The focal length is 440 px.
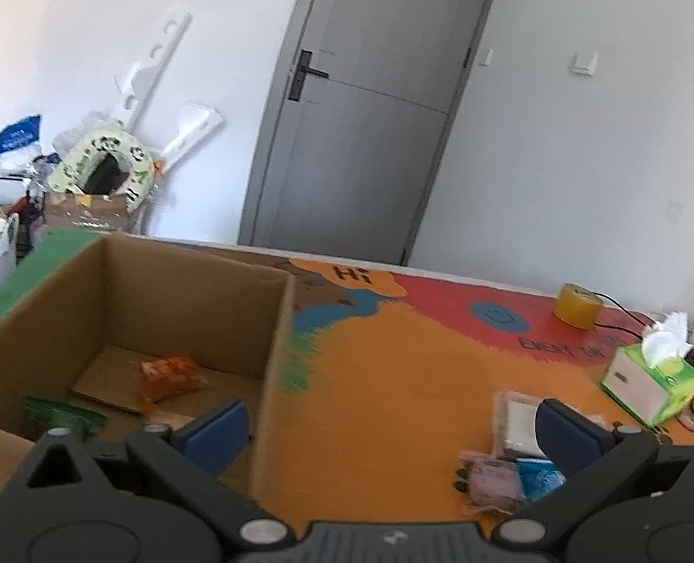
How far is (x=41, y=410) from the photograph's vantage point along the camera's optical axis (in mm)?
200

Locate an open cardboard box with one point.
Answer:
[274, 329]

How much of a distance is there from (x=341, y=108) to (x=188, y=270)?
1.73 meters

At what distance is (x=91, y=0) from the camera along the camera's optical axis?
1.36 m

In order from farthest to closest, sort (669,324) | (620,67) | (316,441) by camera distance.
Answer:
(620,67), (669,324), (316,441)

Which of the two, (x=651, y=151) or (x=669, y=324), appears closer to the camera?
(x=669, y=324)

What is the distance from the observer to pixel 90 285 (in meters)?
0.28

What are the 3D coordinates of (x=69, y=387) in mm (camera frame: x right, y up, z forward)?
(-199, -72, 262)

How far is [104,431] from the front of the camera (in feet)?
0.80

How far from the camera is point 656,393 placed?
398 mm

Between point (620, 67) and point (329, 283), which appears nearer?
point (329, 283)

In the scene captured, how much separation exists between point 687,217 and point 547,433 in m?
1.02

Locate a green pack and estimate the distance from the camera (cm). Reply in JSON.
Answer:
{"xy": [63, 415], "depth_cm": 20.3}

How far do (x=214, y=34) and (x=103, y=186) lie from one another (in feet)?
2.50

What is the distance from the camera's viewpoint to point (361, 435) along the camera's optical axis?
32.5 centimetres

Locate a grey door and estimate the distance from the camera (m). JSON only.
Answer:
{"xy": [374, 98], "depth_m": 1.867}

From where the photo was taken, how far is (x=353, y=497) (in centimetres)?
26.7

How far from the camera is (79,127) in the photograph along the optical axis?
135.5cm

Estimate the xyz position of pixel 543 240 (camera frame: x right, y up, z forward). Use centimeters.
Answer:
(62.1, 13.7, 130.2)

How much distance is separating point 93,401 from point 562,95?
150.8cm

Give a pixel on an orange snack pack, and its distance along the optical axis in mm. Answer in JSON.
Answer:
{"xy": [169, 380], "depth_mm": 282}
